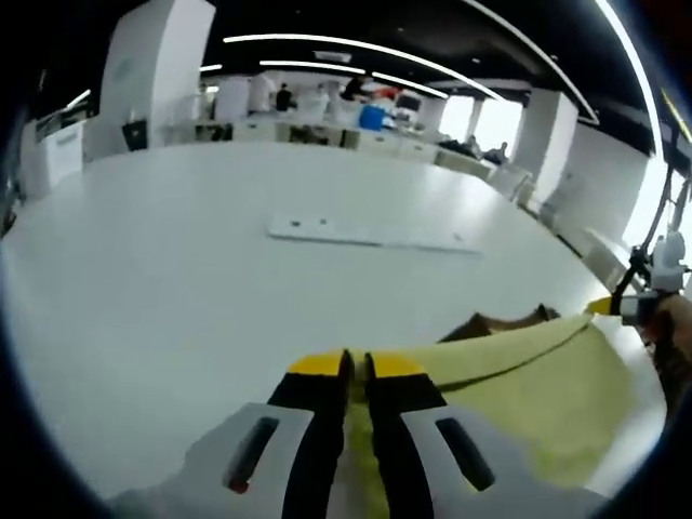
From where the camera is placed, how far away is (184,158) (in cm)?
45.4

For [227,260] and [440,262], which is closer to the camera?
[227,260]

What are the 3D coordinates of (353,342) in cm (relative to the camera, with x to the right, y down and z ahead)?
(-0.1, 5.9, 14.8)

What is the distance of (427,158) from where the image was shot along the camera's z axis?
2085mm

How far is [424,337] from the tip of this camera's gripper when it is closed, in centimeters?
6.7

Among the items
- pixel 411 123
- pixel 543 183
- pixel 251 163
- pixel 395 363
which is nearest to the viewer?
pixel 395 363

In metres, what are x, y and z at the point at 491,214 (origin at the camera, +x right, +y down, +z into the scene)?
(0.325, -0.096, 0.471)

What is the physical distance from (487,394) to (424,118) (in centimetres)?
699.0

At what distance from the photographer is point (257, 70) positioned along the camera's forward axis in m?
4.436

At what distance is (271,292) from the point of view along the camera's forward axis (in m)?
0.171

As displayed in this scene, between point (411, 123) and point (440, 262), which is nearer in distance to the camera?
point (440, 262)

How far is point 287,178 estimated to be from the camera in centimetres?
38.8

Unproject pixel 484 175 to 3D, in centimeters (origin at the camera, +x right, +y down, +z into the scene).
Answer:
(150.9, -92.1, 224.0)

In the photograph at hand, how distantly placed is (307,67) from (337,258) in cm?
708.7

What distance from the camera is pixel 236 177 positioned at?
365 millimetres

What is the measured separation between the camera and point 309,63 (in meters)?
4.535

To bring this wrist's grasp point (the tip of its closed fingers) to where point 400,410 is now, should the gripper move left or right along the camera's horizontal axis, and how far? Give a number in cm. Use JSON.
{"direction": "right", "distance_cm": 1.8}

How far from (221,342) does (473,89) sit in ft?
22.832

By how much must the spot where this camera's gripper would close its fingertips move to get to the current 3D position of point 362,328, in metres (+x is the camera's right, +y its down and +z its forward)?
(0.008, 0.002, 0.035)

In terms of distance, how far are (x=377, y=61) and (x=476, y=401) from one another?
6760 mm

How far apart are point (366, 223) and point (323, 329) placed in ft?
0.562

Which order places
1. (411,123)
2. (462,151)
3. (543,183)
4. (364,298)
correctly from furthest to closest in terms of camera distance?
(411,123)
(543,183)
(462,151)
(364,298)

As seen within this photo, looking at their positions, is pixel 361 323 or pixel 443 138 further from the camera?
pixel 443 138

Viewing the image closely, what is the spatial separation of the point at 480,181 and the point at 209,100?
7.684ft

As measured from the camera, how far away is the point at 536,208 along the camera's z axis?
2.519 m

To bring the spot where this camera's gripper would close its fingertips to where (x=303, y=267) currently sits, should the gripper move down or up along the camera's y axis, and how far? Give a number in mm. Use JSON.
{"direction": "up", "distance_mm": 39}

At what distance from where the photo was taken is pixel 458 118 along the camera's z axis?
5019 millimetres
